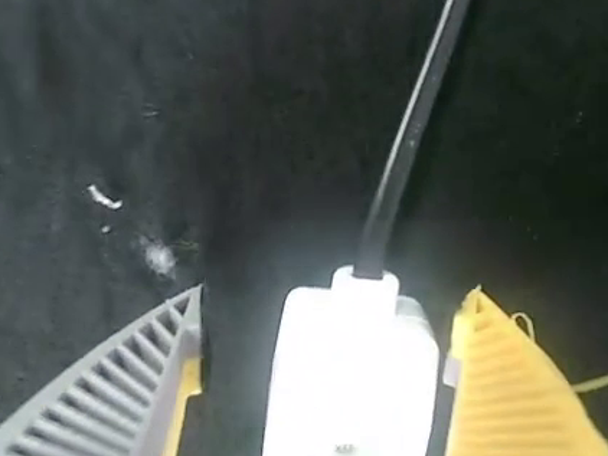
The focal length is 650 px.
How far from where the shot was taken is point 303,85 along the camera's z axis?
11.0cm

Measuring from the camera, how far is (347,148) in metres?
0.115

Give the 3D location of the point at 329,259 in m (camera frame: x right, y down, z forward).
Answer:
(0.005, 0.006, 0.122)

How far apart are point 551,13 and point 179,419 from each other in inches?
3.49

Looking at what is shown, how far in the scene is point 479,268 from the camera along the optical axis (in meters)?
0.122

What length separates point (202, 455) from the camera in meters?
0.137

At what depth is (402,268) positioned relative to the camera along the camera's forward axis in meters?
0.122

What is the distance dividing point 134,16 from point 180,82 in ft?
0.042

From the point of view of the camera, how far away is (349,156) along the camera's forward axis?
0.115 meters

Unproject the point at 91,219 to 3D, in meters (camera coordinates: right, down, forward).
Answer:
(-0.039, -0.002, 0.120)

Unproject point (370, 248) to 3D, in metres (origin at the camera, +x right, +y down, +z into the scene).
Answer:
(0.012, 0.004, 0.118)

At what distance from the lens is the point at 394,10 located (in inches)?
4.17

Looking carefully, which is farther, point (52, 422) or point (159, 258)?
point (159, 258)

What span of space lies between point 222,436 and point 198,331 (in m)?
0.032

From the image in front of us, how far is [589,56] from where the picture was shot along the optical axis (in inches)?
4.27

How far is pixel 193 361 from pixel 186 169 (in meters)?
0.034

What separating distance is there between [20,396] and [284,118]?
0.080 metres

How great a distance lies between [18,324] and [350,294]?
0.219 ft

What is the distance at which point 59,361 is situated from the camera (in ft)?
0.430

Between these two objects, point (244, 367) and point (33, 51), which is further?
point (244, 367)
